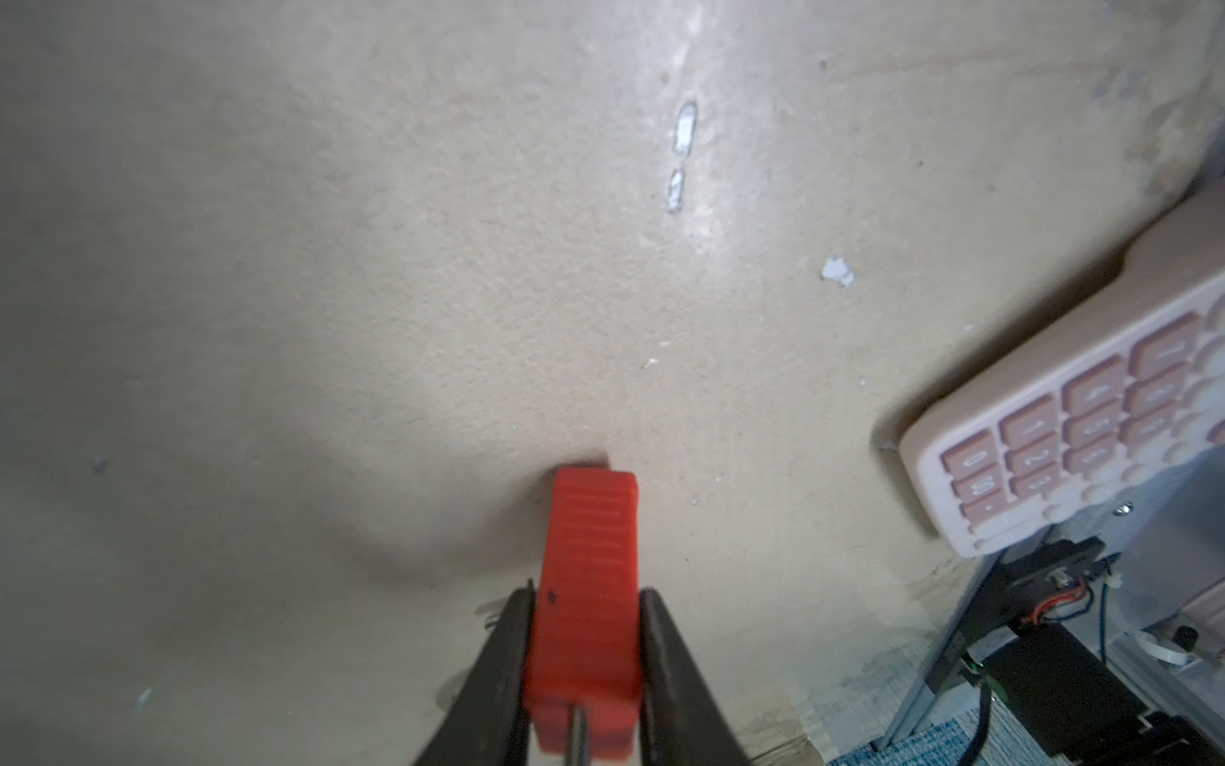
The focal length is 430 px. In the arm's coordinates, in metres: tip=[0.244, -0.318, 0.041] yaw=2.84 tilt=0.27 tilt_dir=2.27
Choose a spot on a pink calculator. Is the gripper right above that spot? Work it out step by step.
Pink calculator: at (1074, 425)
Spot straight below the gripper: (584, 618)
Gap right in the image ≈ 0.156 m
Gap up in the image ≈ 0.009 m
Image right, in the arm's axes = (cos(yaw), sin(yaw)) = (cos(2.84), sin(2.84)) = (-0.955, 0.297)
Image up, in the arm's axes = (-sin(yaw), cos(yaw)) = (-0.297, -0.955)
Move = gap right * image right + gap up * image up = 0.156 * (-0.955, 0.297) + 0.009 * (-0.297, -0.955) = (-0.152, 0.038) m
Target = tip + move = (0.244, -0.318) + (-0.152, 0.038) = (0.092, -0.280) m
Distance to move = sqrt((-0.152)^2 + 0.038^2) = 0.157 m
Lined up (within 0.02 m)? 0.157 >= 0.02, so no
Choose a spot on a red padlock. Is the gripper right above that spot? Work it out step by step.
Red padlock: at (591, 530)
Spot straight below the gripper: (584, 618)
Gap right in the image ≈ 0.004 m
Gap up in the image ≈ 0.014 m
Image right, in the arm's axes = (cos(yaw), sin(yaw)) = (cos(2.84), sin(2.84)) = (-0.955, 0.297)
Image up, in the arm's axes = (-sin(yaw), cos(yaw)) = (-0.297, -0.955)
Move = gap right * image right + gap up * image up = 0.004 * (-0.955, 0.297) + 0.014 * (-0.297, -0.955) = (-0.008, -0.012) m
Target = tip + move = (0.244, -0.318) + (-0.008, -0.012) = (0.236, -0.330) m
Distance to move = sqrt((-0.008)^2 + (-0.012)^2) = 0.014 m
Lined up (within 0.02 m)? 0.014 < 0.02, so yes
